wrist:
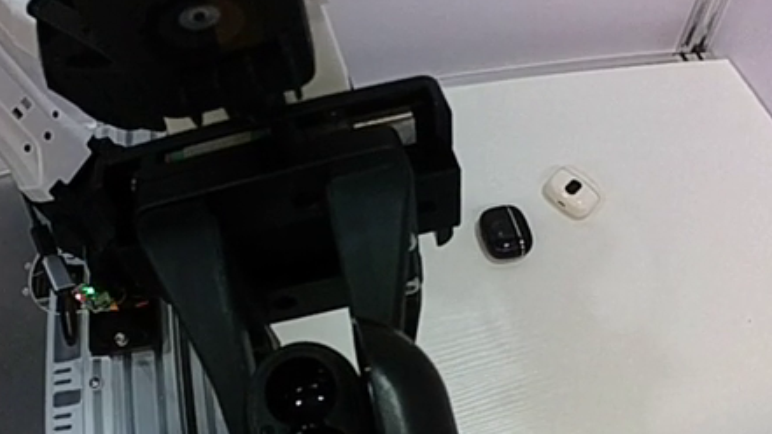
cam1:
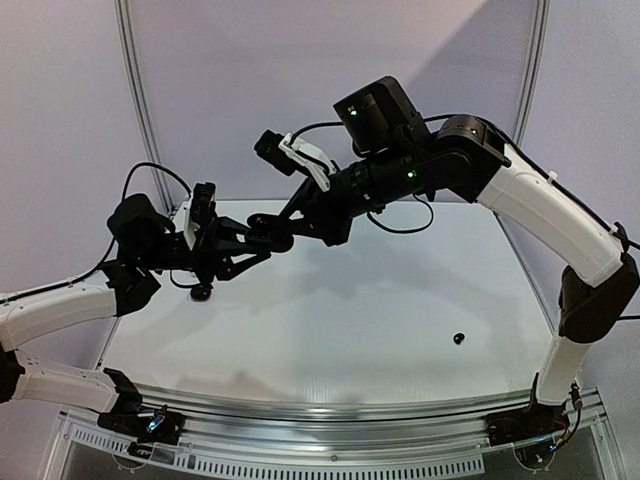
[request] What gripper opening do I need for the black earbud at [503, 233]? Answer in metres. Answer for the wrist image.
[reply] 0.049 m
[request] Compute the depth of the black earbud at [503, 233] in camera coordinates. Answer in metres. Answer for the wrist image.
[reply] 0.536 m
